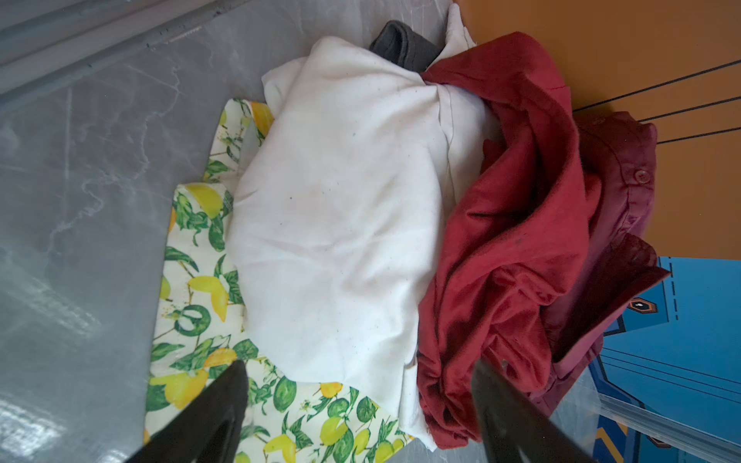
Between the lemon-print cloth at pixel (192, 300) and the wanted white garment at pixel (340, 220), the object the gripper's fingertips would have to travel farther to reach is the lemon-print cloth.
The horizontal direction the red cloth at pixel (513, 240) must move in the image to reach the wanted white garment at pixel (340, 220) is left.
